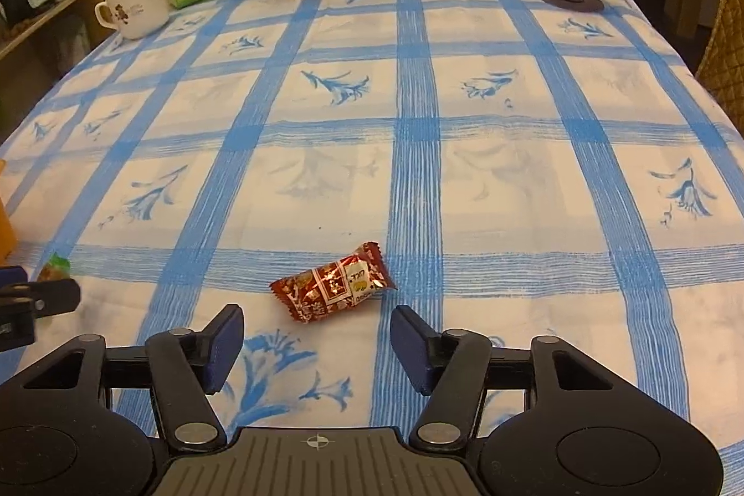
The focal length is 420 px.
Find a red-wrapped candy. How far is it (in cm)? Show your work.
Location: (332, 287)
Endpoints: (286, 305), (383, 264)
Apparent span = √((383 − 286)² + (305 − 264)²) = 105 px
Real span ≈ 4.7 cm
Depth = focal length × real span ÷ apparent span = 420 × 4.7 ÷ 105 = 18.8 cm
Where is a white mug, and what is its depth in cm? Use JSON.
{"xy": [138, 7], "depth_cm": 48.8}
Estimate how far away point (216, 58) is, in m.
0.399
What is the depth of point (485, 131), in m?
0.245
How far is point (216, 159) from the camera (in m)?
0.281
